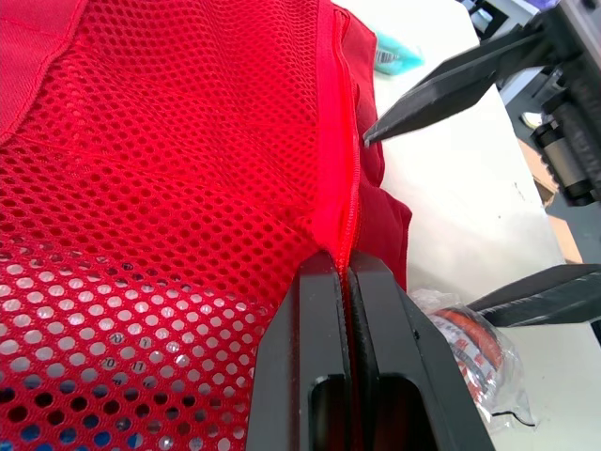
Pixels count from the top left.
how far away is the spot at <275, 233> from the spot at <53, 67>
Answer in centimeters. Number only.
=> 9.6
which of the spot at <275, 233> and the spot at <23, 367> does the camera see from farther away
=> spot at <275, 233>
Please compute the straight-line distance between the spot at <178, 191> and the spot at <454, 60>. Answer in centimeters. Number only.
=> 10.4
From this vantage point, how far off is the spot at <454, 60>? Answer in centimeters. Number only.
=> 12.9
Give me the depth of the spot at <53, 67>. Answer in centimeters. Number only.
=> 12.5
